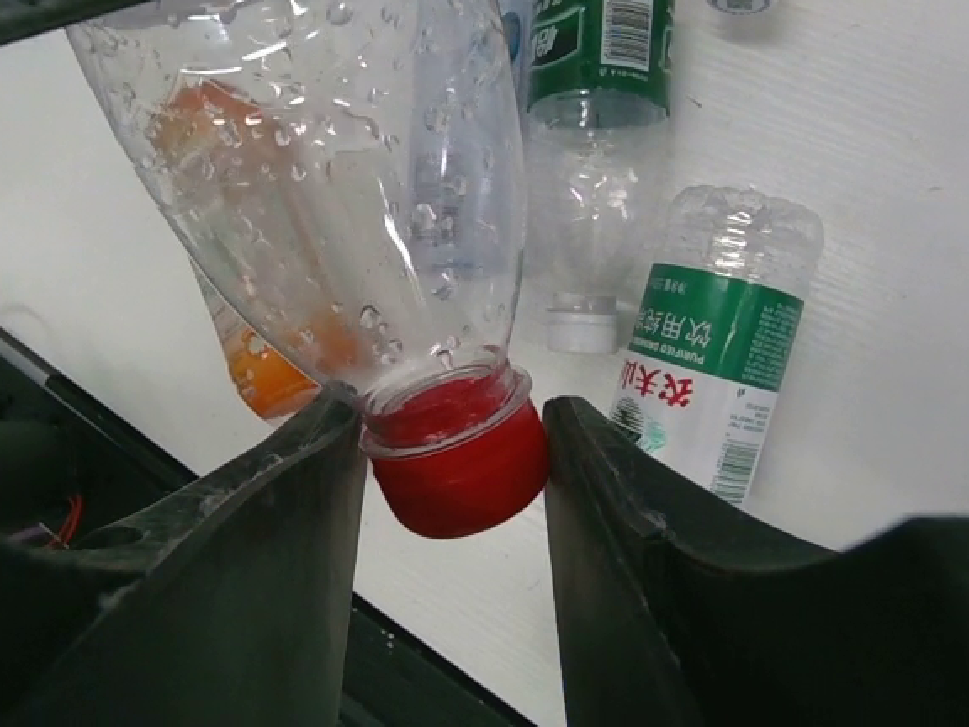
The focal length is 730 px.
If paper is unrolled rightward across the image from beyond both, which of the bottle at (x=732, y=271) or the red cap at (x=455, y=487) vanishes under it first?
the red cap
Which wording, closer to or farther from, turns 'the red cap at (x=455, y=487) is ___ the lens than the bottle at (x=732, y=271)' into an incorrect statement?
farther from
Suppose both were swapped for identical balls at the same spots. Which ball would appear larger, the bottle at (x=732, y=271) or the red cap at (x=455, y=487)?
the red cap
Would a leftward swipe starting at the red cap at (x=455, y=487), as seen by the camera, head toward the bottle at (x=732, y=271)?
no
